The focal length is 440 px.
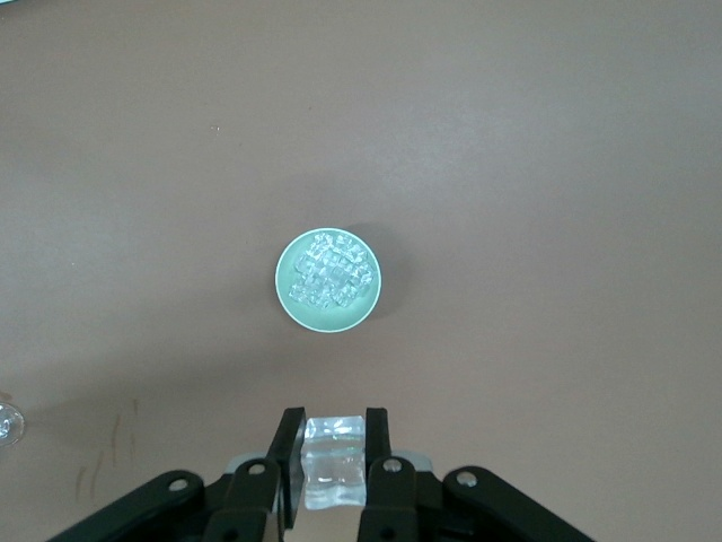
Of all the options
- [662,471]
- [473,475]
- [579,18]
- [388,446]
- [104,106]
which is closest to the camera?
[473,475]

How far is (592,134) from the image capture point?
0.568 metres

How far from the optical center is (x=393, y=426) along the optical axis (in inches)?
25.06

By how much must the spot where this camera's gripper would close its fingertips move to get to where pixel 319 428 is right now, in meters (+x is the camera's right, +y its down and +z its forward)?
(-0.005, -0.005, -0.011)

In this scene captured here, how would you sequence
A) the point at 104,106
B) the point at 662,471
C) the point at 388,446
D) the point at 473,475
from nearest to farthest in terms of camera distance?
the point at 473,475 < the point at 388,446 < the point at 104,106 < the point at 662,471

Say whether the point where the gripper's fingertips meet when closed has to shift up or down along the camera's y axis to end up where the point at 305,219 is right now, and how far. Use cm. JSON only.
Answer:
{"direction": "up", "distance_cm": 13.2}

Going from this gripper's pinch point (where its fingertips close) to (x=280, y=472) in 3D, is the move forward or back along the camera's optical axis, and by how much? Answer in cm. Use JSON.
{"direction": "back", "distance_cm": 4.5}

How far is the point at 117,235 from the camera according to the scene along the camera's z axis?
1.995ft

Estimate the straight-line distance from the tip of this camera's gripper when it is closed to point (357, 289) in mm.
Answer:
420

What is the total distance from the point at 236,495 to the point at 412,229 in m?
0.511

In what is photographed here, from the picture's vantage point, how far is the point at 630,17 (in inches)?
21.46

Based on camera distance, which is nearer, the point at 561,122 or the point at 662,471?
the point at 561,122

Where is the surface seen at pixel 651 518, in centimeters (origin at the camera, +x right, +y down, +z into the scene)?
(43.1, 36.8, 64.8)

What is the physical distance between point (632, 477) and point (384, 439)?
685mm

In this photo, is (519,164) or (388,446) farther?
(519,164)

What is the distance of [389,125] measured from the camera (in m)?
0.575

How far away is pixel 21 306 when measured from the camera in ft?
2.056

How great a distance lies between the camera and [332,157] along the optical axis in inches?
22.98

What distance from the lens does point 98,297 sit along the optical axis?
24.47 inches

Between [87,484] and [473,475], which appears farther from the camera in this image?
[87,484]

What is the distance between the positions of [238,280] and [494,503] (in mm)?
555

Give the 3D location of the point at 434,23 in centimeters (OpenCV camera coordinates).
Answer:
(9.1, -31.9, 55.4)

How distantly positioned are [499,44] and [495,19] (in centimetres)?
3.0

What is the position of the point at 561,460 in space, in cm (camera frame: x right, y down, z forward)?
(29.1, 27.6, 63.8)

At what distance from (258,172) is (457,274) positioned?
304mm

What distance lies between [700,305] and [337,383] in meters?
0.516

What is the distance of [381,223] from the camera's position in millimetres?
594
